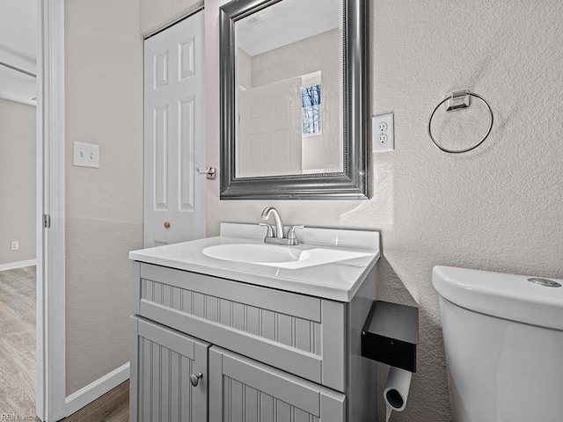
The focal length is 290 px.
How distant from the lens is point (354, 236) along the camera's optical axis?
1025 millimetres

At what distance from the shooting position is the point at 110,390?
1.50 meters

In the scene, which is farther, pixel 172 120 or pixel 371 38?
pixel 172 120

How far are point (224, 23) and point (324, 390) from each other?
58.3 inches

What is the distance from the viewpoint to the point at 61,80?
1.29m

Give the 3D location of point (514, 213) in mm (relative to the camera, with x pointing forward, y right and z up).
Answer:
(800, 638, -6)

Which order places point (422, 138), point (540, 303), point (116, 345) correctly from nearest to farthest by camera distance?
1. point (540, 303)
2. point (422, 138)
3. point (116, 345)

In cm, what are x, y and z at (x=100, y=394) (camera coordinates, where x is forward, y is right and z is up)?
(146, -90, -92)

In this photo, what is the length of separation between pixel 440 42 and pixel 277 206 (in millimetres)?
781

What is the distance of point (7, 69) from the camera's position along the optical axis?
287 centimetres

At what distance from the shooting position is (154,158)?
168 centimetres

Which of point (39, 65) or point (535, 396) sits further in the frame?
point (39, 65)

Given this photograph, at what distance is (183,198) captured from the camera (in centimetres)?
157

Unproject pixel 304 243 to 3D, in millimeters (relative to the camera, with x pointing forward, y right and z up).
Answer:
(1126, 90, -124)

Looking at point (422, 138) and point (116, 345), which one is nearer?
point (422, 138)

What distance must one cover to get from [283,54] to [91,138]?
1.01 m

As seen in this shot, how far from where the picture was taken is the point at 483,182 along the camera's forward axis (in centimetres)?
84

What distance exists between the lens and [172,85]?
1.60m

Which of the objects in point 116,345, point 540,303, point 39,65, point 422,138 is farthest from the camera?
point 116,345

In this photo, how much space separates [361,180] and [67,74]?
1.39 m

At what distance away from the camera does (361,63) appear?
3.29 ft

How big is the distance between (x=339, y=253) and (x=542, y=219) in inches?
21.3

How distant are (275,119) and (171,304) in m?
0.82
